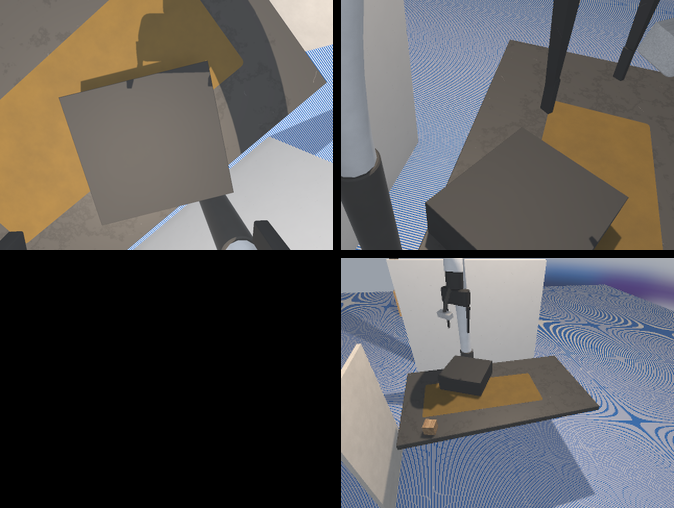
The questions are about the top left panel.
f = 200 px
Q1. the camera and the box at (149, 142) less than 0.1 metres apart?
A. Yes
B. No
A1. B. No

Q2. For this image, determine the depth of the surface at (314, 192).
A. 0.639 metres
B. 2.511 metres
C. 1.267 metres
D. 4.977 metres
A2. A. 0.639 metres

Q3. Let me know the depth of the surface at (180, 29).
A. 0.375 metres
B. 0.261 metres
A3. A. 0.375 metres

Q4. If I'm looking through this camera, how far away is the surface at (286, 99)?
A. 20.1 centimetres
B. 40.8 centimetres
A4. B. 40.8 centimetres

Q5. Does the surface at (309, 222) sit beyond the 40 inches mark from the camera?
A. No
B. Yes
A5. A. No

